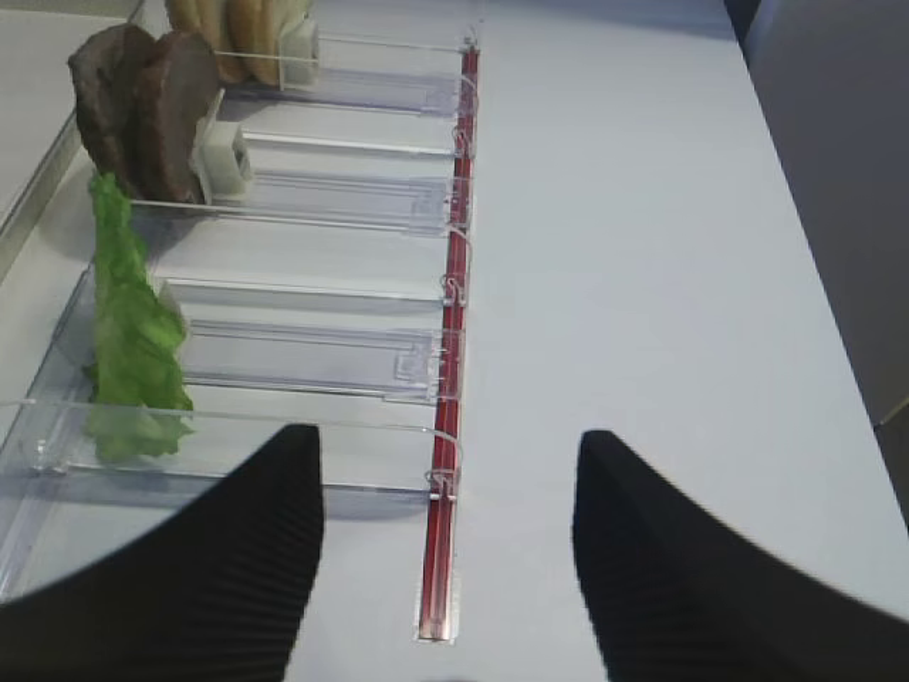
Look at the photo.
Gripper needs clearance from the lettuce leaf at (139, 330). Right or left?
Right.
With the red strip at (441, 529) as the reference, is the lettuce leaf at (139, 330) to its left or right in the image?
Left.
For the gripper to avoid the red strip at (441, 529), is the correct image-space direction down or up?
Up.
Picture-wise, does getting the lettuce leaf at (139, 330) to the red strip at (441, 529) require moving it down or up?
Down.
